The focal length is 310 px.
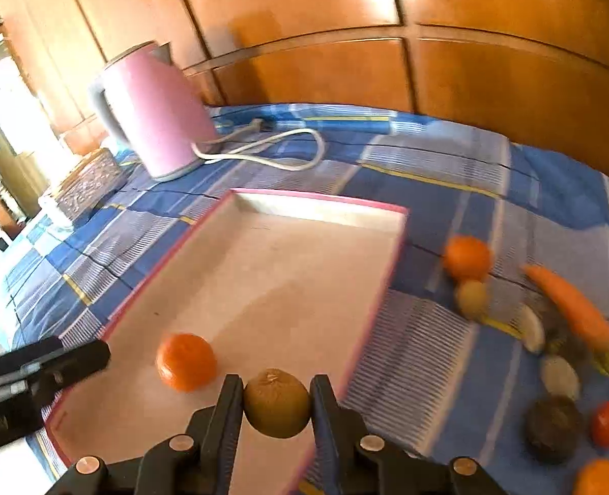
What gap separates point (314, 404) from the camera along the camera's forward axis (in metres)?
0.095

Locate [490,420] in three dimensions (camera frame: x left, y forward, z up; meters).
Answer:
(-0.114, 0.140, -0.095)

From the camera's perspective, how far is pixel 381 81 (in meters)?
0.418

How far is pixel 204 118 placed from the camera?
47.7 cm

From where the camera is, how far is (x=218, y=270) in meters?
0.278

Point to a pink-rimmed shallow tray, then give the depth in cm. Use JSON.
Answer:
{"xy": [318, 202], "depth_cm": 28.9}

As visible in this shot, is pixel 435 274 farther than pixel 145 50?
No

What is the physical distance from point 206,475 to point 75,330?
304 mm

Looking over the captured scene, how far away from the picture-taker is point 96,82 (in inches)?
15.56

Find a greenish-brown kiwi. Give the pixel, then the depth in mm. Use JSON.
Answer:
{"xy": [276, 411], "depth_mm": 90}

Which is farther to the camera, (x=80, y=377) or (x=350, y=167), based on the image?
(x=350, y=167)

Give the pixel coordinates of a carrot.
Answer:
(570, 309)

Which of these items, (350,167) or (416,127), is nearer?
(350,167)

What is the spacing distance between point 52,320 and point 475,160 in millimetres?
538

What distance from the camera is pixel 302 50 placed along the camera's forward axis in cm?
43.7

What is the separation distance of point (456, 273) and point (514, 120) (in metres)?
0.302

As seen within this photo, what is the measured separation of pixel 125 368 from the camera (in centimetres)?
21.1

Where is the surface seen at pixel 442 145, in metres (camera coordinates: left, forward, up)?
(-0.175, 0.356, 0.134)

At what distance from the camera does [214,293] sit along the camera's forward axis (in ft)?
0.841

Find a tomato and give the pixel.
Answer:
(608,422)

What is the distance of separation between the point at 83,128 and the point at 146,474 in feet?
4.370
